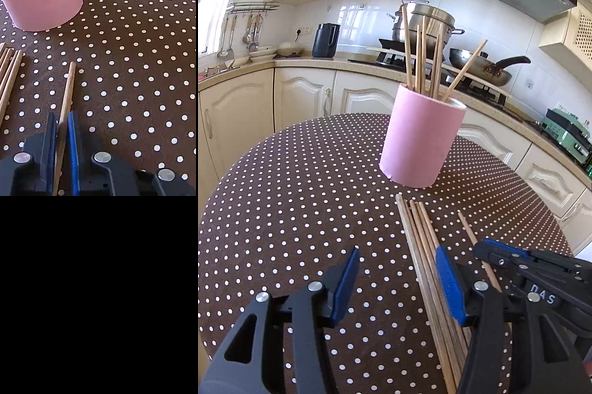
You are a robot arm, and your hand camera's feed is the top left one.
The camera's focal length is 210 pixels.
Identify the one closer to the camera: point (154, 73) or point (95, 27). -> Point (154, 73).
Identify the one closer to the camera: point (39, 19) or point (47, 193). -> Point (47, 193).
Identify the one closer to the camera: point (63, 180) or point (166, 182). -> Point (166, 182).
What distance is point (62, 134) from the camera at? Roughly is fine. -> ~5 inches.
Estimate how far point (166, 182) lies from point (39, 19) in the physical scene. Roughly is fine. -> ~7 inches.
